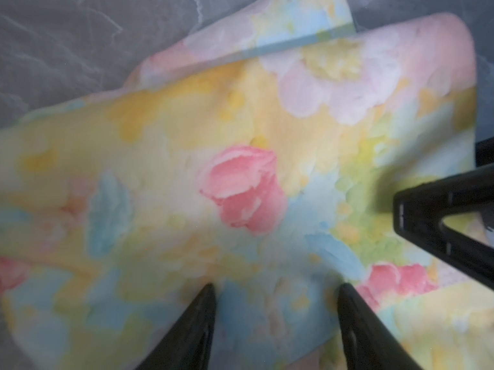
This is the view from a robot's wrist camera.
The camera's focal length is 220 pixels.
Q1. Operator check: the pastel skirt seen at (x=245, y=185) left or right of TCP?
A1. left

Q2. Quick one: depth of the pastel skirt seen at (x=245, y=185) (centimeters)?
A2. 8.7

Q3. Camera frame question: should the TCP go up or down to point at the pastel skirt seen at (x=245, y=185)?
A3. up

